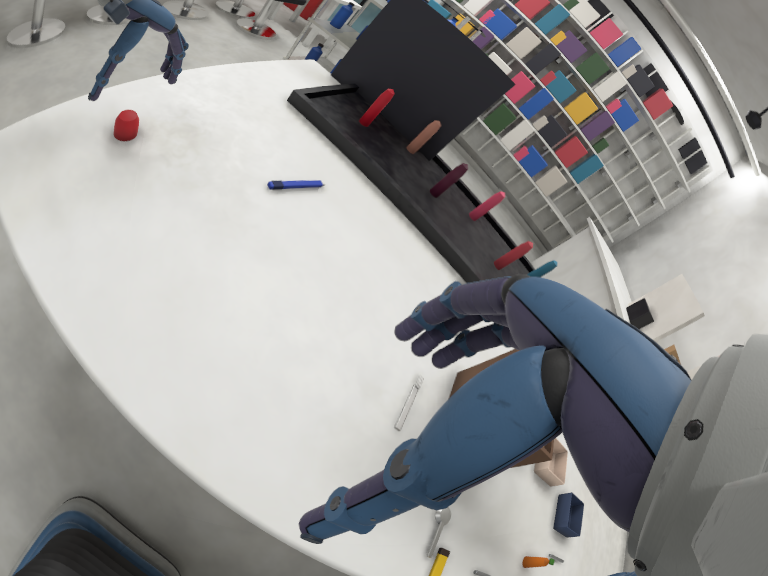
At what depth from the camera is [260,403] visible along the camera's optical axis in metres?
0.357

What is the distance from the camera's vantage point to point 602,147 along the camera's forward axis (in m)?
2.712

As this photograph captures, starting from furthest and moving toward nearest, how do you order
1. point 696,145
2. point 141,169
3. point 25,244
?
point 696,145 → point 141,169 → point 25,244

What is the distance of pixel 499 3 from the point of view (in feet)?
8.056

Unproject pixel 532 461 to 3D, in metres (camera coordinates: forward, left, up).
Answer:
(0.458, -0.250, -0.292)

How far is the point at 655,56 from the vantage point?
210.6cm

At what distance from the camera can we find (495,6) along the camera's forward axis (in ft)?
8.186

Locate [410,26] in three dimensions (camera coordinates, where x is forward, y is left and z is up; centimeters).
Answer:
(72.8, -7.6, 75.2)

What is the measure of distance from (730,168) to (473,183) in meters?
3.298

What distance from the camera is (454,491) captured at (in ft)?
0.281

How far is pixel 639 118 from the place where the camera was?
2.522m

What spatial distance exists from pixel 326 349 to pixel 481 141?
12.446ft

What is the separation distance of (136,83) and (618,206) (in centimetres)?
433.2

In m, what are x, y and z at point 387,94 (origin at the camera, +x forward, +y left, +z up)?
(0.736, -0.009, 0.495)

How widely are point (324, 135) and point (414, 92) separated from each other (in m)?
0.352

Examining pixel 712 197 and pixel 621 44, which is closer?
pixel 621 44

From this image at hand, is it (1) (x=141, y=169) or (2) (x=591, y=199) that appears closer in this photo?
(1) (x=141, y=169)

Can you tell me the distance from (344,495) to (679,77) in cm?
468.6

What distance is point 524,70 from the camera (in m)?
2.829

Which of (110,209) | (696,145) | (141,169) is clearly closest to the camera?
(110,209)

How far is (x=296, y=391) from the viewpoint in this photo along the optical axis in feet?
1.294

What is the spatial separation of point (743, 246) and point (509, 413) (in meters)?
3.727

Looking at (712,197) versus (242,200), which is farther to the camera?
(712,197)
